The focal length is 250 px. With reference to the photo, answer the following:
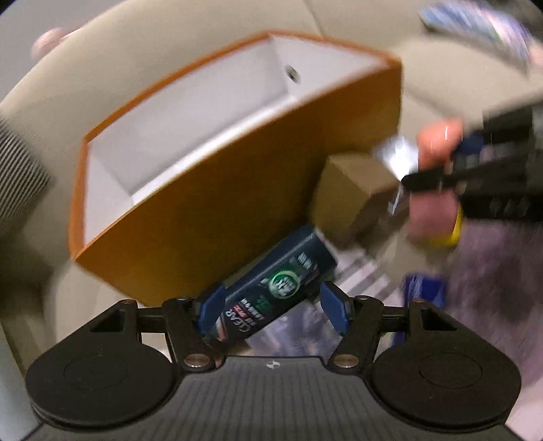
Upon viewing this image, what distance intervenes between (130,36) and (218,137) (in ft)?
0.698

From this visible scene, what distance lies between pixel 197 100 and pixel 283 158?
0.213m

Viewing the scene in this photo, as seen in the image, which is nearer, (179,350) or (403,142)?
(179,350)

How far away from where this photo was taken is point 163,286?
18.6cm

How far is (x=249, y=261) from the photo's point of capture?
0.755 feet

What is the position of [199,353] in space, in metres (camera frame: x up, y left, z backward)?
(-0.037, 0.021, -0.062)

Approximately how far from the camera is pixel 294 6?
31.3 cm

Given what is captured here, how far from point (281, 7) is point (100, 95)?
1.017 ft

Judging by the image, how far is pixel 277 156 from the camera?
0.548 feet

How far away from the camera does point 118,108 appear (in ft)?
0.908

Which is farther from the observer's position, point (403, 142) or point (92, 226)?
point (403, 142)

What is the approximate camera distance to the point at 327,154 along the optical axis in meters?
0.193

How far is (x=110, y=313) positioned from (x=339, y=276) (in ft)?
0.567

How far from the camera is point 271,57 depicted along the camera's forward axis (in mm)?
319

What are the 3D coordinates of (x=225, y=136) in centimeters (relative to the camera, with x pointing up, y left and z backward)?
(12.3, 7.0, -34.9)

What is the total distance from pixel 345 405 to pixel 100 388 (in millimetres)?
56

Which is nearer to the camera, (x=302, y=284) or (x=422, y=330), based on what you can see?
(x=422, y=330)

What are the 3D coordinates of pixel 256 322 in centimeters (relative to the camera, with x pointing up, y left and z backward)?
(-7.3, 1.3, -17.3)

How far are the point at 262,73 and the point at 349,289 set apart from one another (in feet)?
1.022

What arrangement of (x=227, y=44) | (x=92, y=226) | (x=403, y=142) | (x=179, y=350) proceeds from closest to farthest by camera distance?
(x=179, y=350) < (x=92, y=226) < (x=403, y=142) < (x=227, y=44)

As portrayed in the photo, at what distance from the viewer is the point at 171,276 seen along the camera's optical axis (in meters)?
0.184

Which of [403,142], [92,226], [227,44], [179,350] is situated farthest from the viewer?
[227,44]

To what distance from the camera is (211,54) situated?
0.285 m
